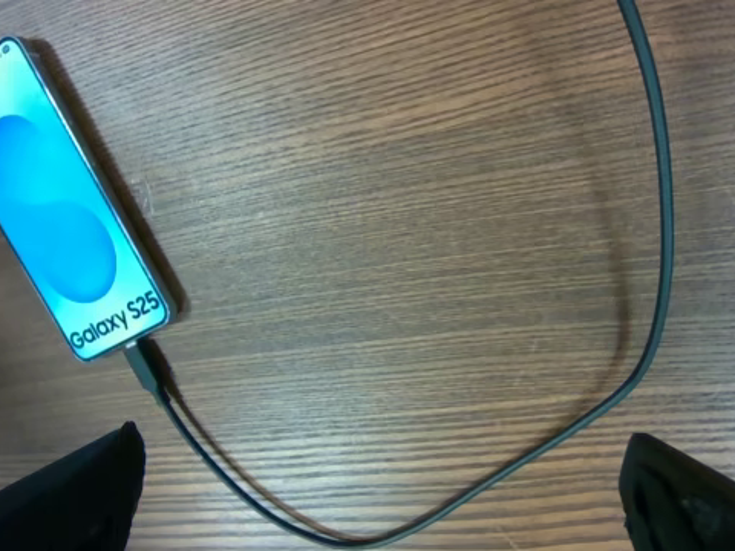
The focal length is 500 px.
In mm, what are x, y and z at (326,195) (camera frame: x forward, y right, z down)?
(213, -17, -34)

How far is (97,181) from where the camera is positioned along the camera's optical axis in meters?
0.230

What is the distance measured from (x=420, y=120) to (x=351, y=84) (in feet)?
0.103

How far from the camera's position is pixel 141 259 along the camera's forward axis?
0.766 ft

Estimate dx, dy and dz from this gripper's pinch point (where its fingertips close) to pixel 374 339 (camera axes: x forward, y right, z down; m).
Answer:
(0.128, 0.001, -0.006)

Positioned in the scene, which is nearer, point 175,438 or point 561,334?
point 561,334

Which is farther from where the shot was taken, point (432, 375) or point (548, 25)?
point (432, 375)

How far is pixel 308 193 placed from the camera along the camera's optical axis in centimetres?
21.4

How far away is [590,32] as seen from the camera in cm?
17.3

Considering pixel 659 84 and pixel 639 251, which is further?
pixel 639 251

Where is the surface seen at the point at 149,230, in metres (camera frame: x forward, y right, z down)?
(0.239, -0.104, -0.022)

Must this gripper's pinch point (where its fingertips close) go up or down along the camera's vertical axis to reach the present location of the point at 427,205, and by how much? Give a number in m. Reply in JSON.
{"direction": "up", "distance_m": 0.063}

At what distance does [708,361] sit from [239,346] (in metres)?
0.202

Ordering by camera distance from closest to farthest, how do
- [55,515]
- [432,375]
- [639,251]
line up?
[55,515], [639,251], [432,375]

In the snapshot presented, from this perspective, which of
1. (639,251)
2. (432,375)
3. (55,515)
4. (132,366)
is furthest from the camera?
(132,366)

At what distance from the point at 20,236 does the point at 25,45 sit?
90 millimetres

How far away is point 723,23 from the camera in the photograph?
0.532 ft

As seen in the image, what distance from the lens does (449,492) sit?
0.760 ft

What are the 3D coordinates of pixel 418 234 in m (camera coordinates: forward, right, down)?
(0.206, 0.022, -0.017)

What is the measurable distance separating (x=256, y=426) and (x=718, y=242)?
218 mm

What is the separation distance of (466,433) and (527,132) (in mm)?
132

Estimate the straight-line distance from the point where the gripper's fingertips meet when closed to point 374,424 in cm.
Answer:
14.3

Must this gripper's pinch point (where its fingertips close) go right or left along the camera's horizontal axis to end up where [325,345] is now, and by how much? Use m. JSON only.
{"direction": "left", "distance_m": 0.022}

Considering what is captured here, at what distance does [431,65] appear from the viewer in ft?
0.622

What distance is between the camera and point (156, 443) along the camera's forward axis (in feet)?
0.886

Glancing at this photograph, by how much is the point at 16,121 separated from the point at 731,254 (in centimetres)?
31.0

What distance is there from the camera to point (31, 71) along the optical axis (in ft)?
0.735
